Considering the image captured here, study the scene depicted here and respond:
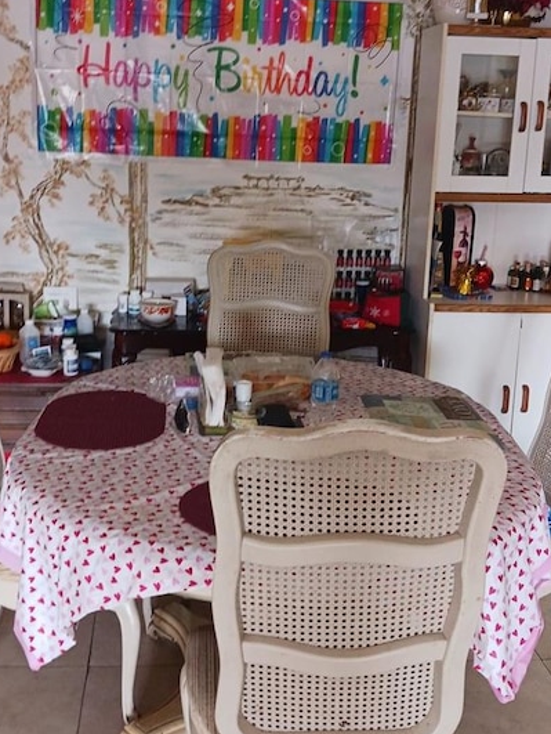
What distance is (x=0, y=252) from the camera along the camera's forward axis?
3498 mm

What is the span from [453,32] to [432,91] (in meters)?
0.23

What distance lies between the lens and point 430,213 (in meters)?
3.40

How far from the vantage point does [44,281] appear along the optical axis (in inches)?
140

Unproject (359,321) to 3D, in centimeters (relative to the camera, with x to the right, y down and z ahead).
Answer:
(33, -18, 346)

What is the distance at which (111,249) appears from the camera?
355cm

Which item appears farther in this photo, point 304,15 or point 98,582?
point 304,15

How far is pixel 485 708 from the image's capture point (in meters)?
2.35

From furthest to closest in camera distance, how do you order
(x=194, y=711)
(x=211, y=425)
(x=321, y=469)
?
(x=211, y=425), (x=194, y=711), (x=321, y=469)

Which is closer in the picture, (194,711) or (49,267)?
(194,711)

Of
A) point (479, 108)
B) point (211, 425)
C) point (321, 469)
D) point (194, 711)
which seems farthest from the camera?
point (479, 108)

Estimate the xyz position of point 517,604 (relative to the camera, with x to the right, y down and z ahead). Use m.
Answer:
(0.49, 0.48, 1.84)

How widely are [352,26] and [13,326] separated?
5.96ft

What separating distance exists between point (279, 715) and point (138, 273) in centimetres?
239

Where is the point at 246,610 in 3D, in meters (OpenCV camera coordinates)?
(-0.05, 0.38, 1.40)

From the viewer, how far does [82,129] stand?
3410 millimetres

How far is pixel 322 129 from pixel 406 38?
491 mm

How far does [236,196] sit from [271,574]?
7.90 ft

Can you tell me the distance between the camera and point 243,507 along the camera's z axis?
1.31 meters

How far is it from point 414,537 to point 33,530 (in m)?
0.82

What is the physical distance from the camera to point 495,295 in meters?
3.62

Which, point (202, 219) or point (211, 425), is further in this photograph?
point (202, 219)

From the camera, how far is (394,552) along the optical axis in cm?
135
